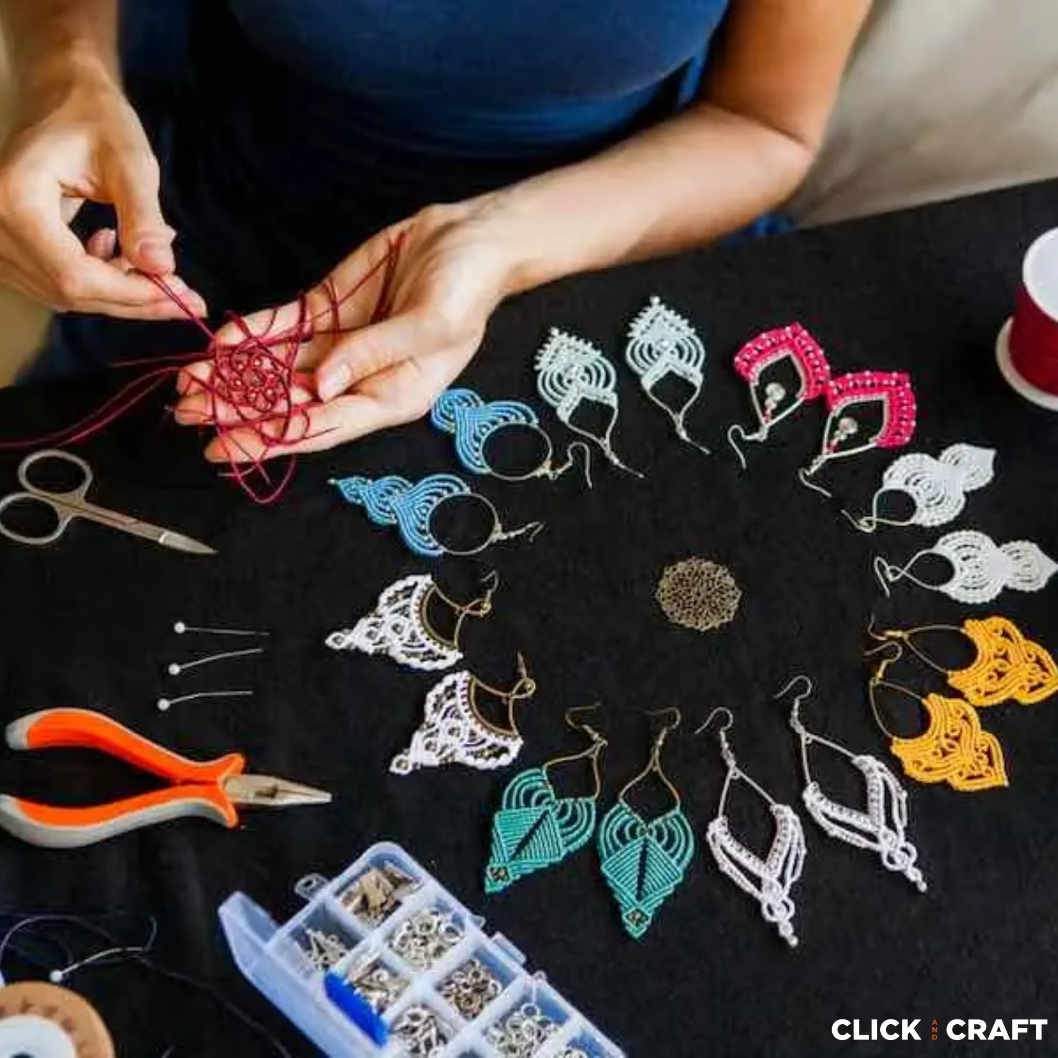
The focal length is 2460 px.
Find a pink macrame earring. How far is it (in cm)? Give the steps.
Position in the image: (772, 387)
Opposite edges: (738, 461), (804, 329)
Span in the image = sqrt((804 - 738)^2 + (461 - 329)^2) = 148 px
Real span: about 6.0 cm
Distance from the camera = focal length * real span / span in the image = 2460 * 6.0 / 148 = 99.7 cm
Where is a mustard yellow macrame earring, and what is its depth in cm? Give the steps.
Position in the image: (940, 736)
Opposite edges: (867, 655), (1005, 785)
Span in the image = sqrt((1005 - 867)^2 + (785 - 655)^2) = 190 px
Real span: about 7.0 cm
Distance from the camera = focal length * real span / span in the image = 2460 * 7.0 / 190 = 90.6 cm
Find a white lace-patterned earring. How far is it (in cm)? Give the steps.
Position in the image: (746, 861)
Opposite edges: (712, 711), (792, 946)
Span in the image = sqrt((792 - 712)^2 + (946 - 711)^2) = 248 px
Real span: about 9.0 cm
Distance from the camera = focal length * real span / span in the image = 2460 * 9.0 / 248 = 89.3 cm
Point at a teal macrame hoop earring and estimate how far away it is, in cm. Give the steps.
Position in the image: (645, 846)
Opposite edges: (632, 935), (664, 711)
Span in the image = sqrt((664 - 632)^2 + (935 - 711)^2) = 226 px
Real span: about 8.1 cm
Distance from the camera = focal length * real span / span in the image = 2460 * 8.1 / 226 = 88.2 cm
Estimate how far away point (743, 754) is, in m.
0.909
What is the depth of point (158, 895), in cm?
86.8
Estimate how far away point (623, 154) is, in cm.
107.4
